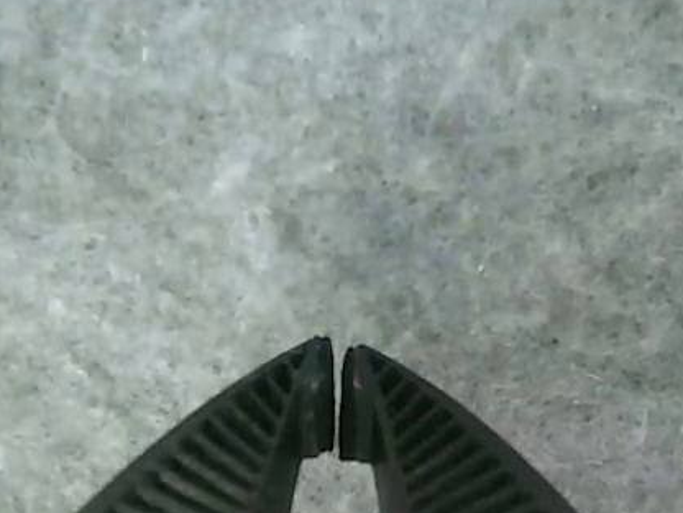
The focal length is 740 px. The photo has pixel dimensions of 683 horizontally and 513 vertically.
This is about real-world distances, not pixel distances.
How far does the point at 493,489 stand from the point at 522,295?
0.045 meters

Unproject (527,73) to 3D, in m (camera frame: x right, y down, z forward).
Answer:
(0.031, -0.031, 0.121)

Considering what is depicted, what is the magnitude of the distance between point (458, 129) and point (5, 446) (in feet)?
0.324

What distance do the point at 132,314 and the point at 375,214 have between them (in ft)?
0.152

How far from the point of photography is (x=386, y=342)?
0.434 ft

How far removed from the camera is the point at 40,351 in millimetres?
136

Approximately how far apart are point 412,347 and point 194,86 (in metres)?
0.058

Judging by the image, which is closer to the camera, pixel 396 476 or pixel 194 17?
pixel 396 476

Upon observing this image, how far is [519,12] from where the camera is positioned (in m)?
0.119

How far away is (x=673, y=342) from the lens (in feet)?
0.424

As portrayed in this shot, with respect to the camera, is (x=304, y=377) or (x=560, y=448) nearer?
(x=304, y=377)

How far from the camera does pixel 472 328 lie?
13.1cm

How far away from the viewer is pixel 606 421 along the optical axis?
133mm

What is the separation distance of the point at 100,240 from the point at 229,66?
0.123 ft

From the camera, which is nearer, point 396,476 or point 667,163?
point 396,476

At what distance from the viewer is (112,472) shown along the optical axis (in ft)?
0.458

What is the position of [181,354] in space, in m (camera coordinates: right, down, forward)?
(-0.028, 0.017, 0.135)

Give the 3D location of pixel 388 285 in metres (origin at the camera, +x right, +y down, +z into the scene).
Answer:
(0.008, 0.005, 0.130)

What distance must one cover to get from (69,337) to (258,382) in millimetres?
41

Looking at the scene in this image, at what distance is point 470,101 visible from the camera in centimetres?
12.3

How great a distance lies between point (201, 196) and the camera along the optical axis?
129 millimetres
